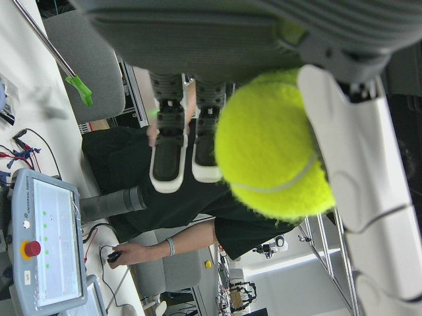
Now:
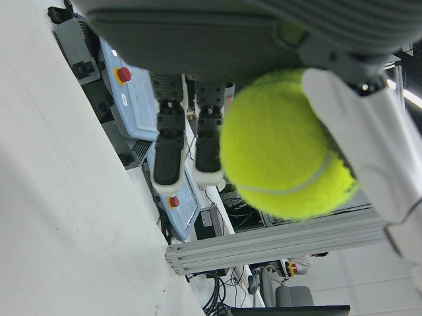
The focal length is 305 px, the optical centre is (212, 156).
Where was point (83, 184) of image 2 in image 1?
out of view
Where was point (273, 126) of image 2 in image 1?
moved
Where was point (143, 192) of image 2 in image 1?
out of view
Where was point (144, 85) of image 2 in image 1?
[62, 246]
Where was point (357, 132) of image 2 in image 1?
moved
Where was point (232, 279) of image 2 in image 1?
out of view
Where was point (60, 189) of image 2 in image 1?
out of view
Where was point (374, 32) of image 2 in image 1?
on the gripper
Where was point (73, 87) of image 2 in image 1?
out of view
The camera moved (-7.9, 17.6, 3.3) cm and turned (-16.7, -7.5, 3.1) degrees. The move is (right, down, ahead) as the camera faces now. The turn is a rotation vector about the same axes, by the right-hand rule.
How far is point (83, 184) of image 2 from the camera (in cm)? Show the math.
Same point in image 1: out of view, so can't triangulate
Estimated depth ≈ 46.2 cm
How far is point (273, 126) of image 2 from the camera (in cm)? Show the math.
Same point in image 1: it moved, so can't triangulate
Estimated depth ≈ 9.8 cm
